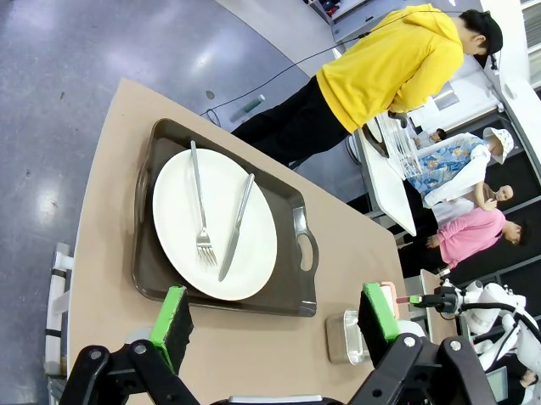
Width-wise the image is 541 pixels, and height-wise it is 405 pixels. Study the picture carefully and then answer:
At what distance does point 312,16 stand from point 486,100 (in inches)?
98.95

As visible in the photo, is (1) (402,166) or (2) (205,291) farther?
(1) (402,166)

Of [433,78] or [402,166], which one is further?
[402,166]

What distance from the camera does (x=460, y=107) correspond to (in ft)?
11.326

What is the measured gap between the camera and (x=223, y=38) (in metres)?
2.285

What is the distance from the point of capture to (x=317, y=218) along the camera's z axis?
0.780 m

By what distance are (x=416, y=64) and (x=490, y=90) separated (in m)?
3.517

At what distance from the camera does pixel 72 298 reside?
291mm

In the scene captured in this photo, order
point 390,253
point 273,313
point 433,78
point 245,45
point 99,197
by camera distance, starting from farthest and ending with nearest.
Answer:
point 245,45 > point 390,253 > point 433,78 > point 273,313 > point 99,197

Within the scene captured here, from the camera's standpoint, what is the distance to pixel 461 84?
3.443 meters

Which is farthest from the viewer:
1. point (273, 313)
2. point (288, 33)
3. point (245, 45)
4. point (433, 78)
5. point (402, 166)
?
point (288, 33)

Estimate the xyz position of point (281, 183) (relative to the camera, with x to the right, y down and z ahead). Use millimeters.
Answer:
(24, -40, 659)

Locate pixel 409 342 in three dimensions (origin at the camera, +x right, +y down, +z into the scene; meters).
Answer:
(0.044, 0.044, 0.084)

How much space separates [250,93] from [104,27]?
3.950ft

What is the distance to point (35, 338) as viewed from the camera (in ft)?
2.404

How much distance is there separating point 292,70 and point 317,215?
2779 mm

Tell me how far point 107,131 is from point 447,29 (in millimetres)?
1030

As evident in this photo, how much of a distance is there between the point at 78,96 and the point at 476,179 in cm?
217.6

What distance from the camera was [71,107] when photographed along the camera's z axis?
44.01 inches

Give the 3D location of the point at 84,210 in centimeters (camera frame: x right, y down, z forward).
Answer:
(-23.5, 1.0, 34.1)

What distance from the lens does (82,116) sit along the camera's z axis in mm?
1152

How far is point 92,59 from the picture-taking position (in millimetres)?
1266

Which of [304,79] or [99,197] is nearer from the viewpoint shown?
[99,197]
